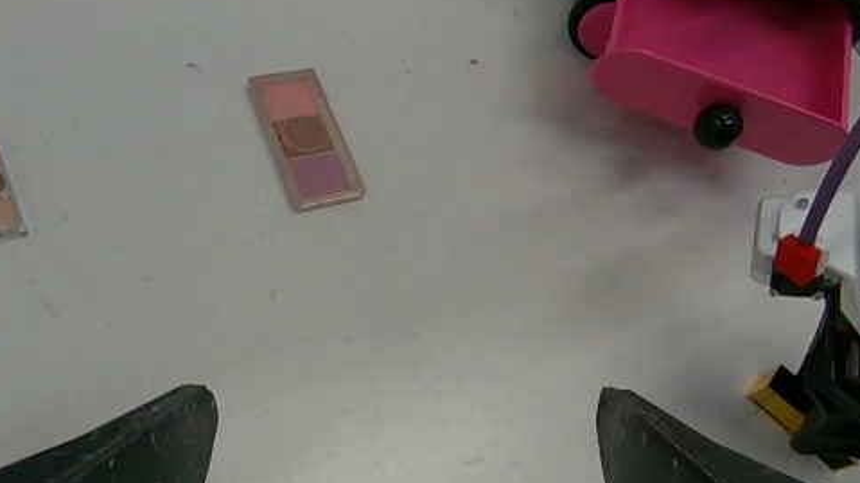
Input: Tell me the distance between the camera and the narrow pink palette near 320,173. Tell me briefly.
Output: About 456 millimeters.
Input: Looking at the narrow pink palette near 320,173, how wide is it? Tell me briefly.
Output: The narrow pink palette near 320,173: about 45 millimeters.
